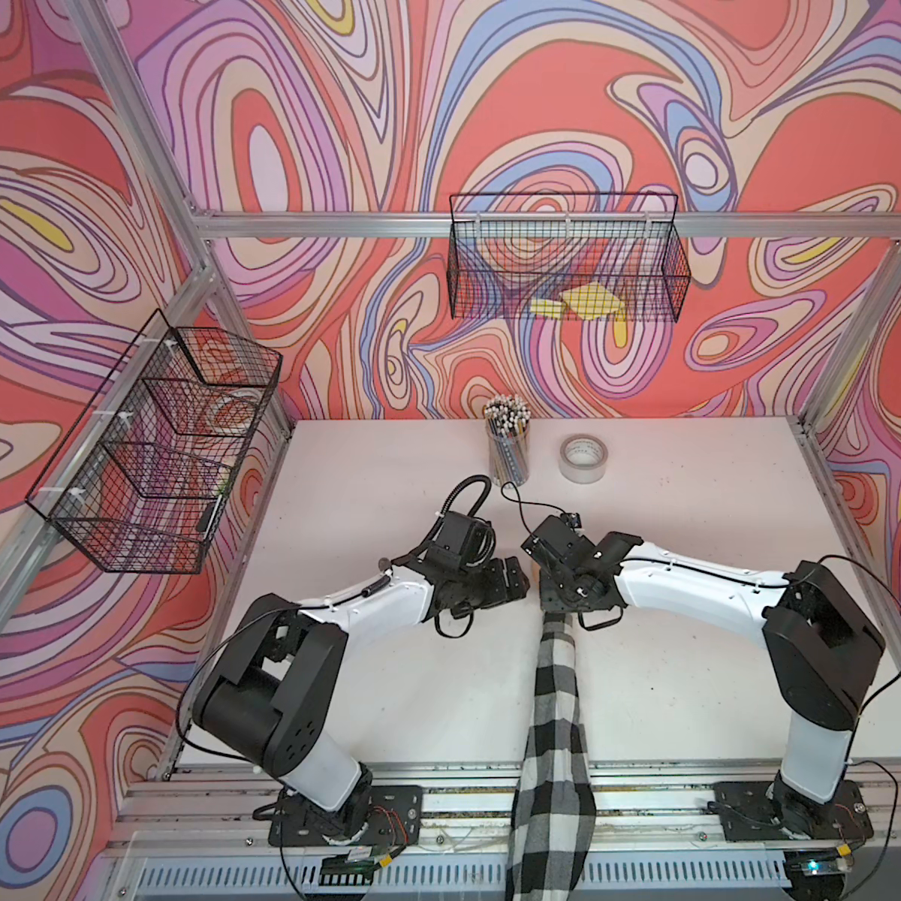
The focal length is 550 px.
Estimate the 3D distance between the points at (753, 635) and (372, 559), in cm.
42.7
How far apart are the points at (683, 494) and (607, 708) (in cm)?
47.0
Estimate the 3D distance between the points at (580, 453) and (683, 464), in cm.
21.7
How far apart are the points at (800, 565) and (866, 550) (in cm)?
69.5
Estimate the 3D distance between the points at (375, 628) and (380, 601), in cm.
2.8
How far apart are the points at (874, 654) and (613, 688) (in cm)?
43.4
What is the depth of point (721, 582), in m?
0.544
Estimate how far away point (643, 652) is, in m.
0.902
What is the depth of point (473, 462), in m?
1.108
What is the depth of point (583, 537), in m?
0.713
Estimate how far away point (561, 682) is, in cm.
81.6
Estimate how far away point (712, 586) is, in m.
0.544
